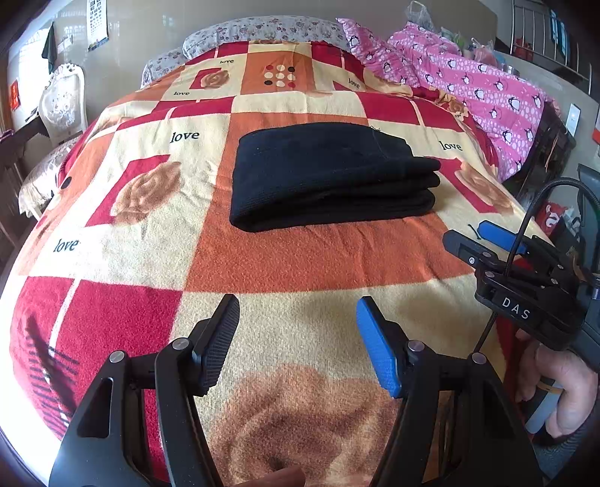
Q: depth from camera for the spot at (221, 96)
Answer in a sentence.
A: The camera is separated from the spot at (221, 96) by 579 millimeters.
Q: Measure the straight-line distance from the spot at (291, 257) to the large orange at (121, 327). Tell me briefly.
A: The camera can't see the large orange from here.
Q: Find a patterned blanket. Give the pixel, then the depth in mm.
A: (300, 262), 179 millimeters
Q: Quick one: depth of the black pants at (329, 174)? Tell me briefly.
A: The black pants at (329, 174) sit 176 millimeters from the camera.
Q: From where the camera stands, is the spot at (224, 279) or the spot at (200, 371) closer? Answer in a sentence.
A: Between the spot at (224, 279) and the spot at (200, 371), the one closer to the camera is the spot at (200, 371).
